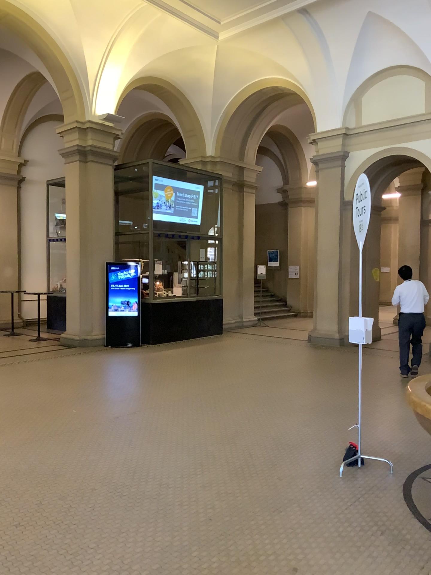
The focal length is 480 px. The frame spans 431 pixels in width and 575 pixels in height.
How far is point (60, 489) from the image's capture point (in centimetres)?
356

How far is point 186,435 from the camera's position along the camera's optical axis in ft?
15.3

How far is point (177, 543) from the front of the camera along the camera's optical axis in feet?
9.45

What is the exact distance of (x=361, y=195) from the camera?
414 centimetres

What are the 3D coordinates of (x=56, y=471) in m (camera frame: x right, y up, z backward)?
(-1.28, -1.54, -3.85)

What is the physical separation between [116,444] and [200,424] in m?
0.93

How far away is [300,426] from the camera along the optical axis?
4883 millimetres

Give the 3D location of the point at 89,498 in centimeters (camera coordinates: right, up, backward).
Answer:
(-90, -156, -343)

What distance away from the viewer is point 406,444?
4.46 metres

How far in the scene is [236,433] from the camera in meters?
4.73

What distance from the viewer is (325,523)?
3.12 meters

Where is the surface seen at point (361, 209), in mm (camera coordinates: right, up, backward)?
(1282, 631, -4172)

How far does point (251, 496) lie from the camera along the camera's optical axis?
3.47 m

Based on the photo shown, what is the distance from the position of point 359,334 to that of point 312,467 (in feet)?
3.82
